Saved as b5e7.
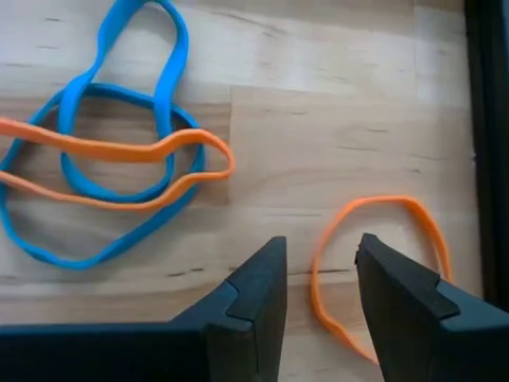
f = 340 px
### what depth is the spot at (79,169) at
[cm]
11.4

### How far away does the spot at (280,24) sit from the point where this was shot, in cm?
13.0

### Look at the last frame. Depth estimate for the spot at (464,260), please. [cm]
12.7

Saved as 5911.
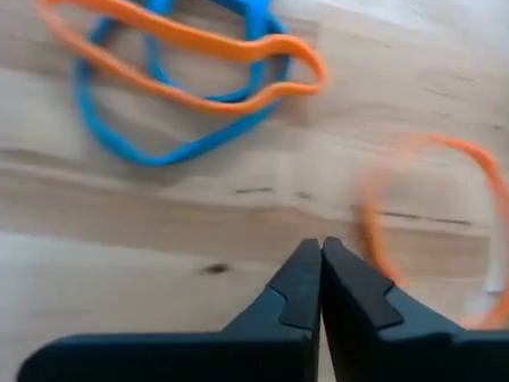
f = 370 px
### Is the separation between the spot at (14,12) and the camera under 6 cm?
nope

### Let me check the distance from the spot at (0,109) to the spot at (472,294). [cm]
15.8

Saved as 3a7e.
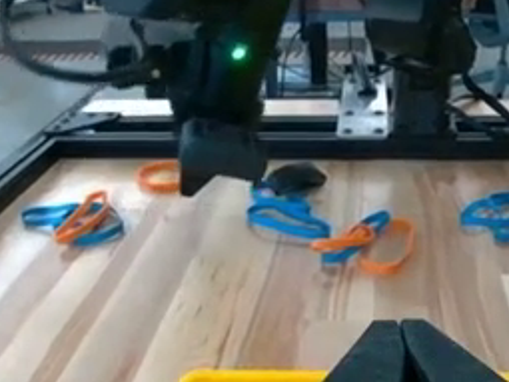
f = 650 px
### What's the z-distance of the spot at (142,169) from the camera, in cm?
63.9

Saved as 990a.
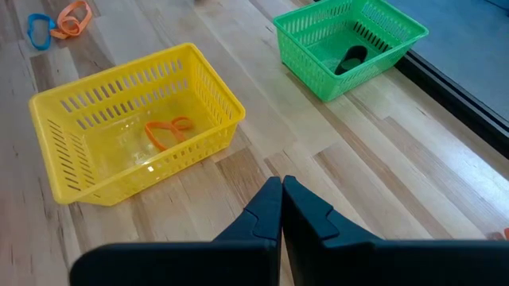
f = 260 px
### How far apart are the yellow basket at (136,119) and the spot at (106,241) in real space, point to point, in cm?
12.4

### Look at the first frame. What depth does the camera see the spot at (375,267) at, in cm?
8.3

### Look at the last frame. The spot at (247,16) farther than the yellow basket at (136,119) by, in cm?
11.3

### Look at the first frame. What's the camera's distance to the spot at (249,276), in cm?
7.4

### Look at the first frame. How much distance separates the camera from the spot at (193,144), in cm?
11.7

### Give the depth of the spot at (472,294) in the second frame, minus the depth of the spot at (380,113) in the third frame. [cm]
-54.9

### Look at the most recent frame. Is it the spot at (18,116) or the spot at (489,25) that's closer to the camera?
spot at (18,116)

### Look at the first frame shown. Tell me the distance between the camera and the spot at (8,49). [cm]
11.9

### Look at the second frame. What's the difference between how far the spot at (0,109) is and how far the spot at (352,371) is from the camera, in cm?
3.7

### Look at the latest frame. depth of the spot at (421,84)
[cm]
32.6

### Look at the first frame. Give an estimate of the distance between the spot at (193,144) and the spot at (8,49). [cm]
6.6

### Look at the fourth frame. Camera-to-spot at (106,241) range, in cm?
21.5

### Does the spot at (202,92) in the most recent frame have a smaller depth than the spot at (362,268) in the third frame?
yep

